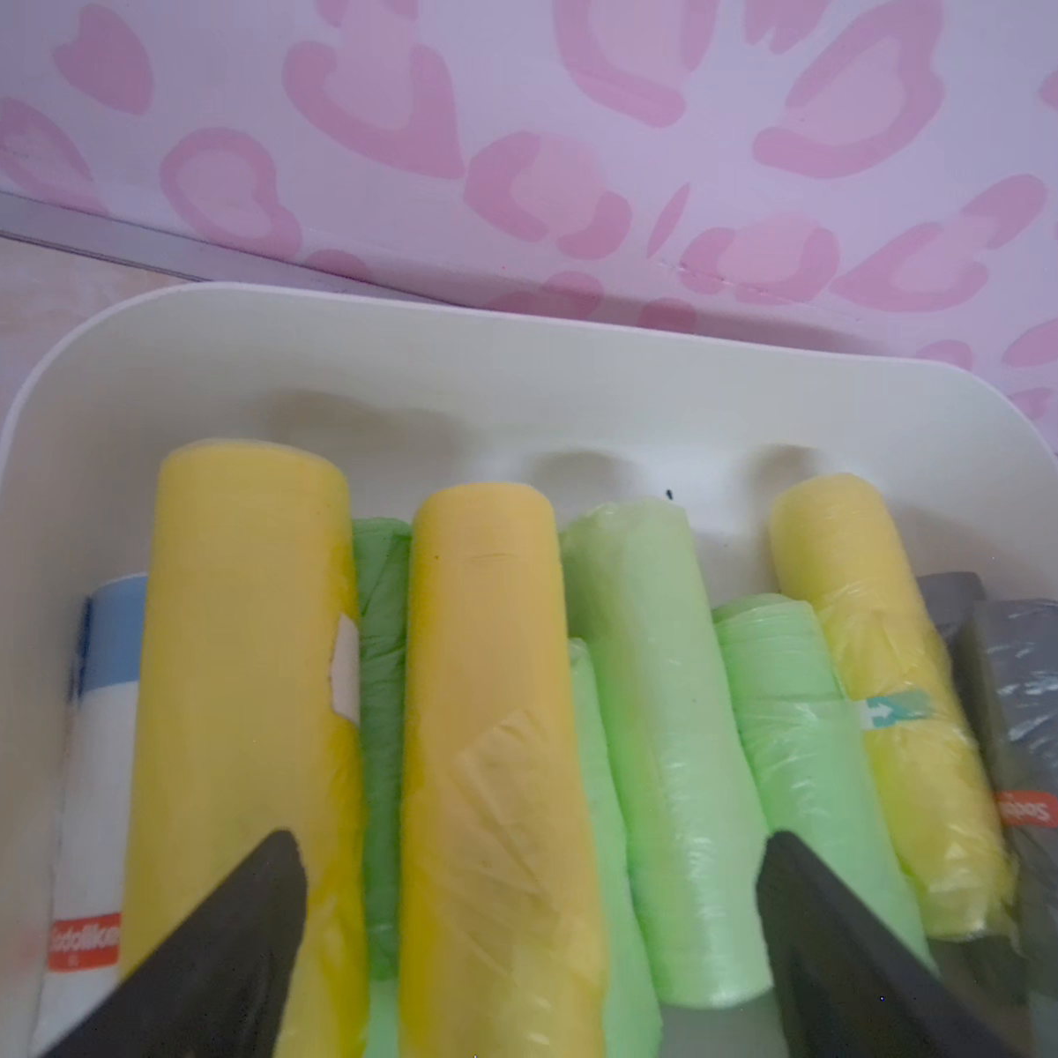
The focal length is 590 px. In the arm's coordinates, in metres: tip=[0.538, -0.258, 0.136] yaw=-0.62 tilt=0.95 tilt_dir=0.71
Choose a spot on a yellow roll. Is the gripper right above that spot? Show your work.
Yellow roll: pixel (498, 735)
Spot straight below the gripper: (478, 852)
Gap right in the picture: about 0.004 m
Gap up in the picture: about 0.022 m
Picture right, in the arm's axes = (cos(yaw), sin(yaw)) = (cos(-0.62), sin(-0.62)) = (0.814, -0.581)
Picture up, in the arm's axes = (-sin(yaw), cos(yaw)) = (0.581, 0.814)
Move = gap right * picture right + gap up * picture up = 0.004 * (0.814, -0.581) + 0.022 * (0.581, 0.814) = (0.016, 0.016) m
Goal = tip + move = (0.538, -0.258) + (0.016, 0.016) = (0.554, -0.242) m
Distance to move = sqrt(0.016^2 + 0.016^2) = 0.023 m
Lined up (within 0.02 m)? 0.023 >= 0.02, so no
